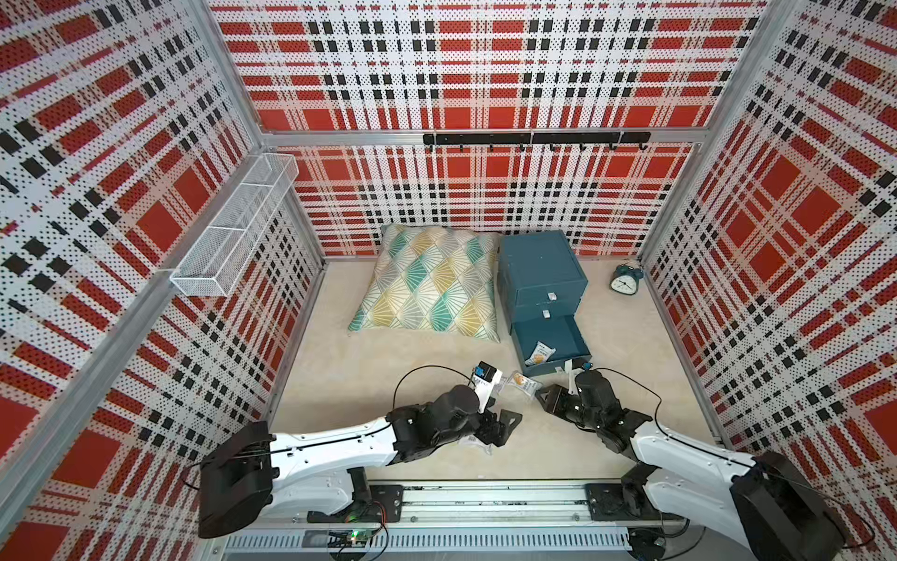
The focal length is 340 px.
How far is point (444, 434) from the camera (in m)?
0.609
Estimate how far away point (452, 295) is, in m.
0.948
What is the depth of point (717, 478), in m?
0.470
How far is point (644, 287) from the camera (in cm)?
115.4
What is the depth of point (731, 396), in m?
0.875
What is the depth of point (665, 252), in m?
1.162
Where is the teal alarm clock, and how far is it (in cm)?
(625, 279), 109.8 cm
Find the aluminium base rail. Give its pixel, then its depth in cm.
(541, 521), 73.2 cm
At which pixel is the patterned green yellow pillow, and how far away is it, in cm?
(428, 279), 96.2 cm
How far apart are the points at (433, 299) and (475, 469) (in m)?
0.436
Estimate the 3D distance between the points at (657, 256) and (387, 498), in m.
1.131
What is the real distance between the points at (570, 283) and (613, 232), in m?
0.458
